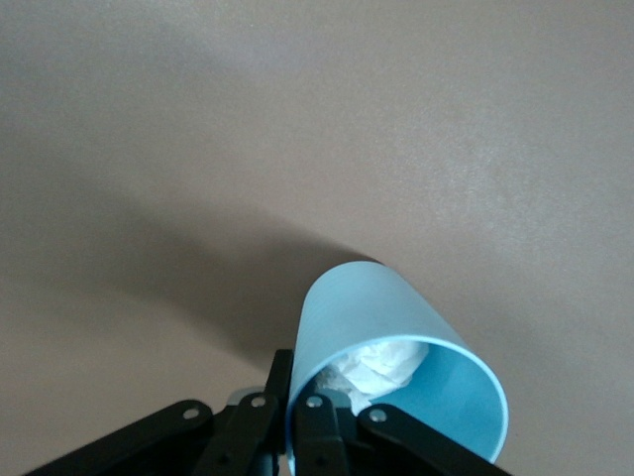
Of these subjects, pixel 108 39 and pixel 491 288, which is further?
pixel 491 288

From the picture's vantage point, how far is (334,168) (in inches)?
7.02

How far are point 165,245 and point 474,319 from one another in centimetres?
16.3

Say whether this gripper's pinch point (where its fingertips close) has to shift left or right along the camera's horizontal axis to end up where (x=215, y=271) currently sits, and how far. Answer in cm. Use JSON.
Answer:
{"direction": "left", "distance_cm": 4.1}

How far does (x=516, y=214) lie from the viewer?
18.9 cm

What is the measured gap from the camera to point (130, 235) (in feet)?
0.599

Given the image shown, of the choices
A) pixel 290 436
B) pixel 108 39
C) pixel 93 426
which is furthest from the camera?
pixel 93 426

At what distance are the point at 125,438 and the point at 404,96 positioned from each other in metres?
0.163

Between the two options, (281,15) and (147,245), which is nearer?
(281,15)

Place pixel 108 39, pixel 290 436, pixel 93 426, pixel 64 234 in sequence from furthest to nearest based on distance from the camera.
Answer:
pixel 93 426, pixel 64 234, pixel 108 39, pixel 290 436

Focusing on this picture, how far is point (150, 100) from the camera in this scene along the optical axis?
166mm

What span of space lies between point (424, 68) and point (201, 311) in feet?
0.514

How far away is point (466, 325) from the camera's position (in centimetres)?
20.5

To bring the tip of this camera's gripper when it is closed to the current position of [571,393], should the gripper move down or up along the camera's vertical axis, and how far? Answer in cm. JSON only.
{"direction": "down", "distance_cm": 2.6}

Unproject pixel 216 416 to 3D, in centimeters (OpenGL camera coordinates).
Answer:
(-3.3, -5.5, -12.0)

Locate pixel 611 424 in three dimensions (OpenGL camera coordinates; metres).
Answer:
(0.175, -0.110, -0.229)

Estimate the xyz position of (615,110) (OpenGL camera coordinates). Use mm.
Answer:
(138, 61, -177)

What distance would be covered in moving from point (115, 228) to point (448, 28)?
17.5 centimetres

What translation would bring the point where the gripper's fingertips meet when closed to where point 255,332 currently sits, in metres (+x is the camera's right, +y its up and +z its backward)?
(-0.024, 0.015, -0.036)

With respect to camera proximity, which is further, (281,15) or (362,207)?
(362,207)

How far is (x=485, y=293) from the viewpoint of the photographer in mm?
200

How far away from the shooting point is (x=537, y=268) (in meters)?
0.198

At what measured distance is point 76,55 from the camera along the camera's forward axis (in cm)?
15.9

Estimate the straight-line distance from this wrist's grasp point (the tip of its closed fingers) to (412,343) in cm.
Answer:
5.4

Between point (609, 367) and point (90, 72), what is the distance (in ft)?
0.999

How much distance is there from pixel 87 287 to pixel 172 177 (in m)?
0.072

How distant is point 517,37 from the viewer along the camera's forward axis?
0.545 feet
